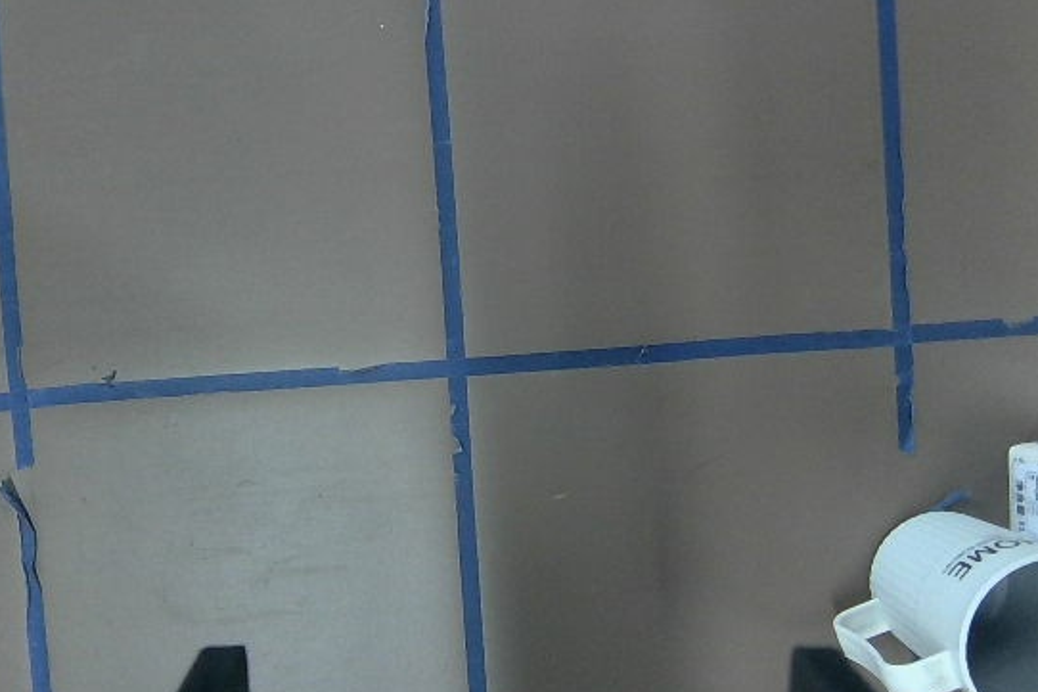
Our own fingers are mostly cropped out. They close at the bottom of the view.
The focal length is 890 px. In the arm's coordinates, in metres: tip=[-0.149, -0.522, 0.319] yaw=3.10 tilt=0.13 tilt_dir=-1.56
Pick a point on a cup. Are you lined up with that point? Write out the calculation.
Cup: at (960, 585)
Spot straight below the gripper: (477, 466)
Error right in the picture ≈ 0.216 m
Error up in the picture ≈ -0.050 m
Picture right, in the arm's axes = (cos(yaw), sin(yaw)) = (cos(3.10), sin(3.10)) = (-0.999, 0.042)
Picture up, in the arm's axes = (-sin(yaw), cos(yaw)) = (-0.042, -0.999)
Move = error right × picture right + error up × picture up = 0.216 × (-0.999, 0.042) + (-0.050) × (-0.042, -0.999) = (-0.214, 0.059) m
New position = tip + move = (-0.149, -0.522) + (-0.214, 0.059) = (-0.363, -0.463) m
Length of the move = √((-0.214)² + 0.059²) = 0.222 m
Lined up (within 0.02 m)? 0.222 ≥ 0.02, so no
